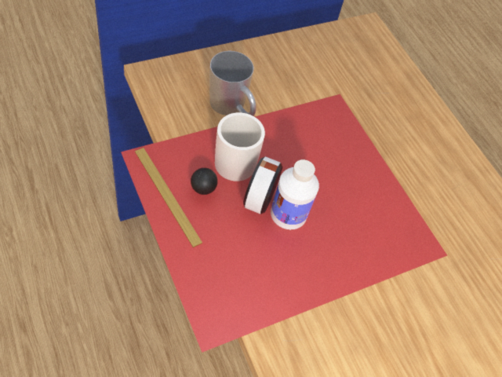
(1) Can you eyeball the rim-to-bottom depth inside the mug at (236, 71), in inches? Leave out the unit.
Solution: 3.2
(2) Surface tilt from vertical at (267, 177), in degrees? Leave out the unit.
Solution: 74
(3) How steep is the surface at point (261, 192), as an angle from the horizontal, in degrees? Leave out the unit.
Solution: 50
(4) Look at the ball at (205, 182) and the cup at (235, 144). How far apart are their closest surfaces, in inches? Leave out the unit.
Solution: 0.7
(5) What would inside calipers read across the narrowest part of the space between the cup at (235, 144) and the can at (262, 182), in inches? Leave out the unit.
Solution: 0.4
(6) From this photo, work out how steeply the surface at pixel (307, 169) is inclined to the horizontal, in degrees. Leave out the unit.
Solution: 0
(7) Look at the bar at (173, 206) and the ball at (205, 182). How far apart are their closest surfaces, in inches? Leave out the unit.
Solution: 1.2
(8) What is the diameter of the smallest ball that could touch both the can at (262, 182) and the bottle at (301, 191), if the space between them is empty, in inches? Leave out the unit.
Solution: 0.2
